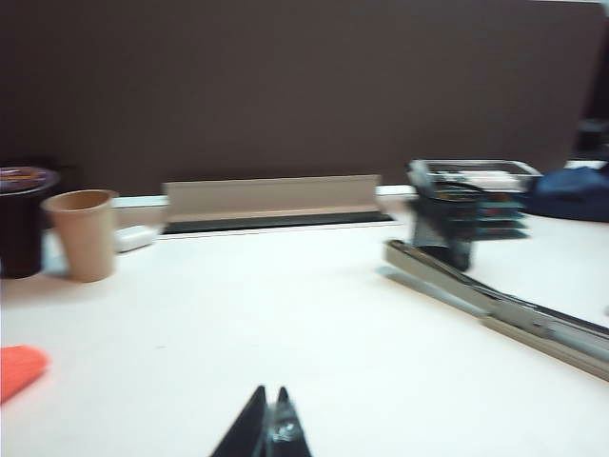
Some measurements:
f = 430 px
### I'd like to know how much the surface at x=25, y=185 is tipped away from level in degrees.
roughly 10°

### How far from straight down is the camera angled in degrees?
roughly 68°

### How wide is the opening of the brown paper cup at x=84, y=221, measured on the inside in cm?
roughly 6.7 centimetres

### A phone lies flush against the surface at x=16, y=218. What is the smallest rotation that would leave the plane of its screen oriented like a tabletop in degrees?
roughly 74°

